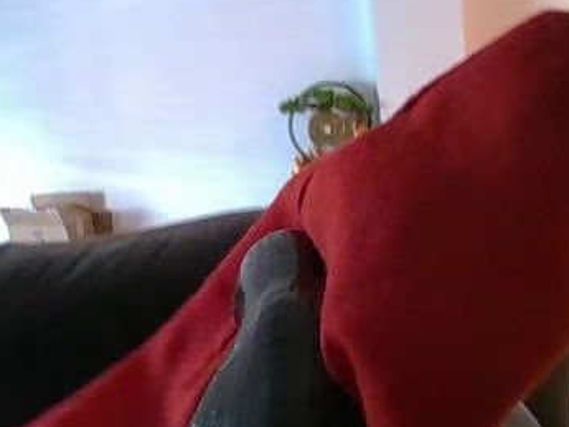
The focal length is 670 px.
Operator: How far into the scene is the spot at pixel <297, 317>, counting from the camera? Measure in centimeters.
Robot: From the lens, the spot at pixel <297, 317> is about 6.3 centimeters away.
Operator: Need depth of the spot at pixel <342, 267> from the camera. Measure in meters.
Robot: Looking through the camera, the spot at pixel <342, 267> is about 0.063 meters away.
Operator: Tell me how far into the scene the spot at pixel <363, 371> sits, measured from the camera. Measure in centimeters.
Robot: The spot at pixel <363, 371> is at a depth of 5.7 centimeters.
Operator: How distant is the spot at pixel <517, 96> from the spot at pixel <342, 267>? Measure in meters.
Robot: The 3D distance between the spot at pixel <342, 267> and the spot at pixel <517, 96> comes to 0.023 meters.
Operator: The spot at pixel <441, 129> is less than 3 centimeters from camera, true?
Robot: no
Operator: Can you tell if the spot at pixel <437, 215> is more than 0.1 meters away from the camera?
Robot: no
